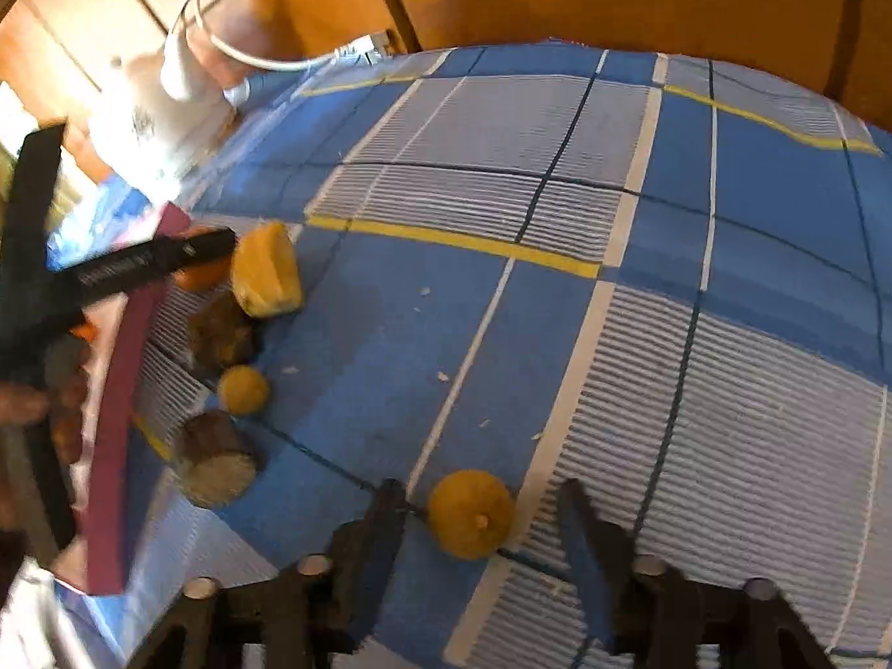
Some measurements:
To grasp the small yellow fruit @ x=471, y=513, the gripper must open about 3 cm.
